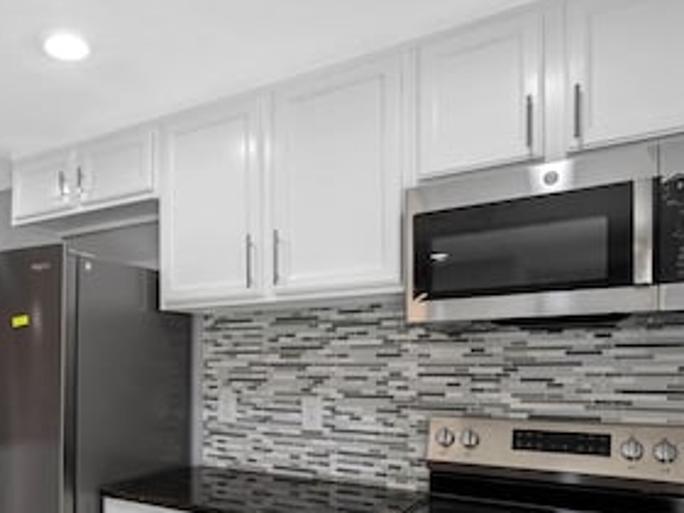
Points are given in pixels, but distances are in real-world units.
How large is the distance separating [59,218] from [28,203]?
7.2 inches

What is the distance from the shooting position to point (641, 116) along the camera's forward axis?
6.31ft

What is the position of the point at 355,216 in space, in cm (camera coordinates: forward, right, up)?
(220, 2, 12)

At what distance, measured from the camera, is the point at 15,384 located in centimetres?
216

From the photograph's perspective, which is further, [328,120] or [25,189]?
[25,189]

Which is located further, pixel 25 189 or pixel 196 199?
pixel 25 189

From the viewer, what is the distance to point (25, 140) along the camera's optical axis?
9.22 feet

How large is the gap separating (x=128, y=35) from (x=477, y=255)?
1.26 m

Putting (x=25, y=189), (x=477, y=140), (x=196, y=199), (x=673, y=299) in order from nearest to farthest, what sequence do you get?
(x=673, y=299) → (x=477, y=140) → (x=196, y=199) → (x=25, y=189)

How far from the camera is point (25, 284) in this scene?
2.20 meters

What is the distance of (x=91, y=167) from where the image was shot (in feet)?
8.92

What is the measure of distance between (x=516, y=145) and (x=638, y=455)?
0.94m

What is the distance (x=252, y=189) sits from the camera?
7.78ft

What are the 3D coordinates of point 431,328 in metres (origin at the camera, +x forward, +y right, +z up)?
(2.40, 0.29, -0.27)

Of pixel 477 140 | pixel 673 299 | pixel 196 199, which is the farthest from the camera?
pixel 196 199

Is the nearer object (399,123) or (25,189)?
(399,123)

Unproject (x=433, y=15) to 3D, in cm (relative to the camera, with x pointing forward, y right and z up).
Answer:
(215, 23, 68)

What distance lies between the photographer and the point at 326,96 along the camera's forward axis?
7.60 feet

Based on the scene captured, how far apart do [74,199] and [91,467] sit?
1.21 meters

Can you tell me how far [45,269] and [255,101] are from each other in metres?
0.96

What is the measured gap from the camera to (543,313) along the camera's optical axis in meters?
1.88

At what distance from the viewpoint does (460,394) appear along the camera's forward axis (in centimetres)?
232

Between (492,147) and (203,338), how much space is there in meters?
1.43
